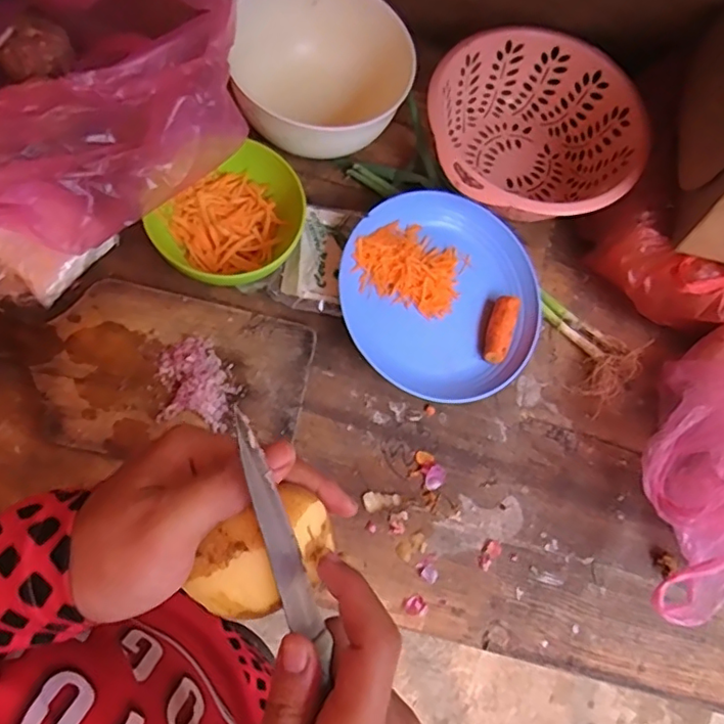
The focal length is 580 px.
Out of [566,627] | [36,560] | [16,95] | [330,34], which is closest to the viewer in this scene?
[36,560]

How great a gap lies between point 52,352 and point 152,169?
7.74 inches

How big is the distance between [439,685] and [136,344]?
105.8 centimetres

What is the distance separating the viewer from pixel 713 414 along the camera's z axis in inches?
20.17

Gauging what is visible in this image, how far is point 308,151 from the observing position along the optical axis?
0.613m

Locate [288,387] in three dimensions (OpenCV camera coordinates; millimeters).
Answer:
(-72, 25, 575)

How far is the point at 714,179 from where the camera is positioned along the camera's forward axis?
52.4 cm

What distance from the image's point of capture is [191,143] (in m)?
0.508

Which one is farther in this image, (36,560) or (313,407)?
(313,407)

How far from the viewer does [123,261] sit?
0.597 m

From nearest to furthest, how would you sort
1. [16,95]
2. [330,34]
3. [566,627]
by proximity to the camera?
[16,95]
[566,627]
[330,34]

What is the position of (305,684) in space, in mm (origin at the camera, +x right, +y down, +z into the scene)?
(-24, 137, 248)

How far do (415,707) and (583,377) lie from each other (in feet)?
3.045

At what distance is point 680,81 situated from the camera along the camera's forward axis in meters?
0.649

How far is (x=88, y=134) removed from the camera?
19.75 inches

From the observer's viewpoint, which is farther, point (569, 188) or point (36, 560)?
point (569, 188)

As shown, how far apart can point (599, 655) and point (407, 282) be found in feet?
1.348

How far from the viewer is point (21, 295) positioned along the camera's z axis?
54.3 centimetres

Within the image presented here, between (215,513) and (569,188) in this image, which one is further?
(569,188)

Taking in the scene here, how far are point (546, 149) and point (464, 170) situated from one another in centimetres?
17.1

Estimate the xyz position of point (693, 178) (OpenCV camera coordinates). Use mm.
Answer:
(313, -173, 551)

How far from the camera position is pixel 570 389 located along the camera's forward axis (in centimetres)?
64.0

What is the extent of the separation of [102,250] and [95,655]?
409 millimetres
